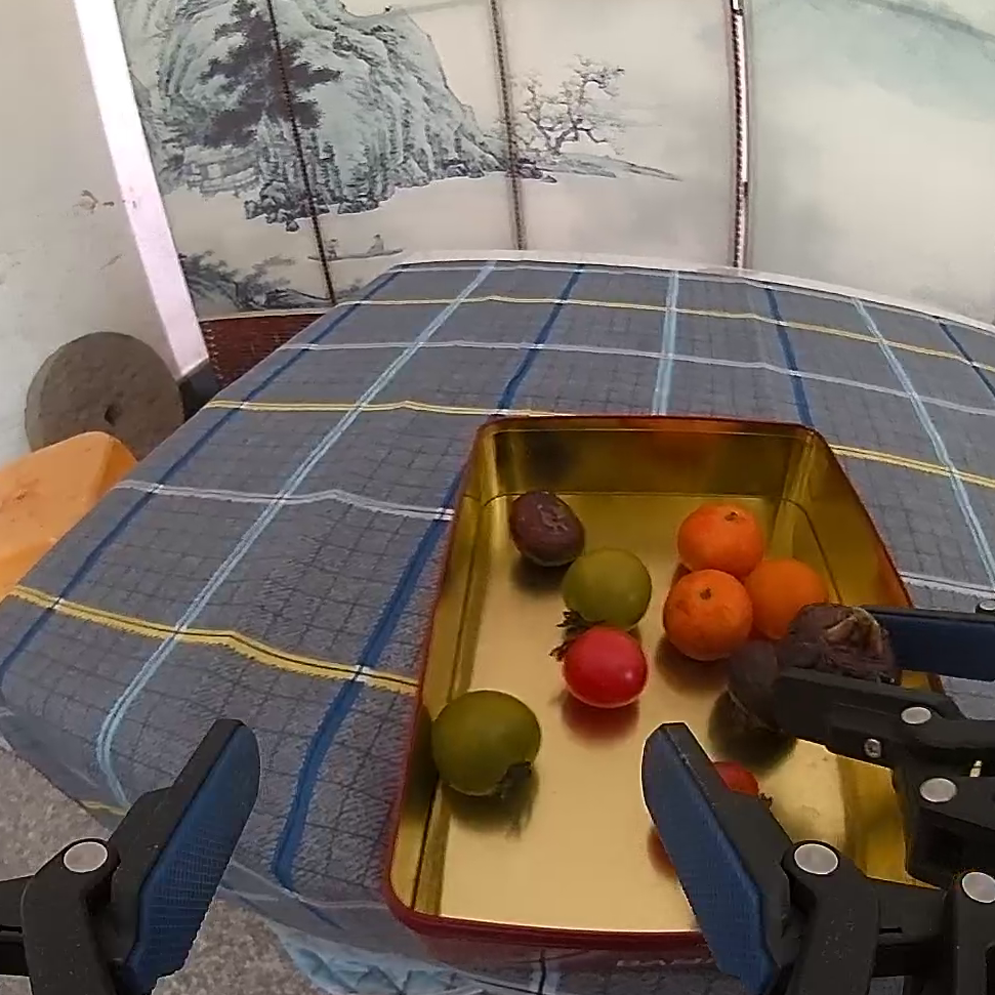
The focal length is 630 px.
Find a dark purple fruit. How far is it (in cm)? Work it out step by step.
Pixel: (548, 529)
Edge pixels: (519, 554), (568, 505)
Size in pixels = √((568 − 519)² + (554 − 505)²) = 69 px
Actual size ≈ 3.2 cm
Distance from the camera = focal length × actual size / size in pixels = 630 × 3.2 / 69 = 29.2 cm
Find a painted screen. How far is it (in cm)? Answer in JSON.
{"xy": [446, 73], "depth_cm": 97.7}
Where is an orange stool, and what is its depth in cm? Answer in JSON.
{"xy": [36, 524], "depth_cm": 69.2}
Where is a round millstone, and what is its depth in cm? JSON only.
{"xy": [102, 390], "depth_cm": 140.5}
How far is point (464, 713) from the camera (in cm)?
20.1
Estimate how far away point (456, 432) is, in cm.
39.2
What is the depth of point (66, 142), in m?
1.137
